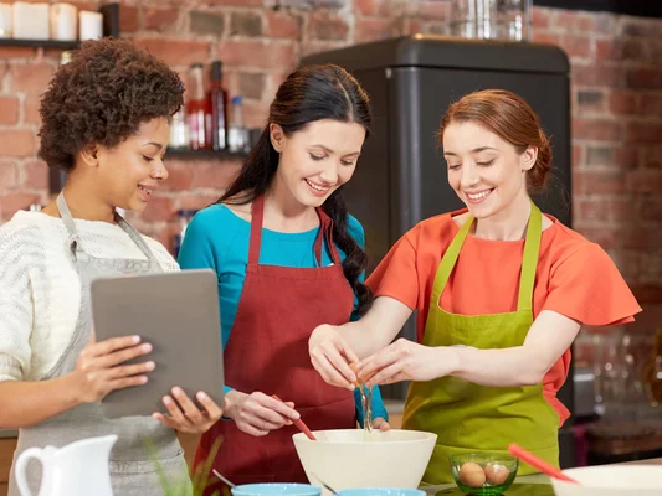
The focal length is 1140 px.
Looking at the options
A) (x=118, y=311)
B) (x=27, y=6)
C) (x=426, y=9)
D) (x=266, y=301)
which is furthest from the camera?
(x=426, y=9)

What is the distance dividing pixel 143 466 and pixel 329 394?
48 cm

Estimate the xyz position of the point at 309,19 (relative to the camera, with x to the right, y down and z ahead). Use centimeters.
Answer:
(-7, -79, 396)

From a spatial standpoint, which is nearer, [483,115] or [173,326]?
[173,326]

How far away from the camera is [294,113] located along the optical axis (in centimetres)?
211

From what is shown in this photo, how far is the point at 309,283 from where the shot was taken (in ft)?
7.18

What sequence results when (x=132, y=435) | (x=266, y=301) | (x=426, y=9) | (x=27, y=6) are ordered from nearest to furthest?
(x=132, y=435)
(x=266, y=301)
(x=27, y=6)
(x=426, y=9)

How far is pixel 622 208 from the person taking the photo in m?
4.54

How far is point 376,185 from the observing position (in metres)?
3.40

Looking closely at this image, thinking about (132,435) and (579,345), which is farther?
(579,345)

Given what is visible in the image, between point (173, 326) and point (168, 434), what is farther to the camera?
point (168, 434)

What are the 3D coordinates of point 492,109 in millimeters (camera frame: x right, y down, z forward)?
(297, -255, 2106)

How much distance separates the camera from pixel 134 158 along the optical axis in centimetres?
181

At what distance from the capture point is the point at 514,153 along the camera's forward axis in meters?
2.13

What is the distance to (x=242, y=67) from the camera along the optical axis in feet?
12.6

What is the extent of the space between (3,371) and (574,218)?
3.14 m

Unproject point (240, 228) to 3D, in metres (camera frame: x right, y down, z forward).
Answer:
(-0.17, -0.04, 2.15)

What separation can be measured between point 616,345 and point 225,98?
1817 mm

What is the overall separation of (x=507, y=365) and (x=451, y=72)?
1610 mm

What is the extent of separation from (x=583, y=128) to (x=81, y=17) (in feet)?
6.63

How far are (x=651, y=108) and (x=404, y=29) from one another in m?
1.14

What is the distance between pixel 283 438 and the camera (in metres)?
2.11

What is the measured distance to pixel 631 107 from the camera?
14.9 ft
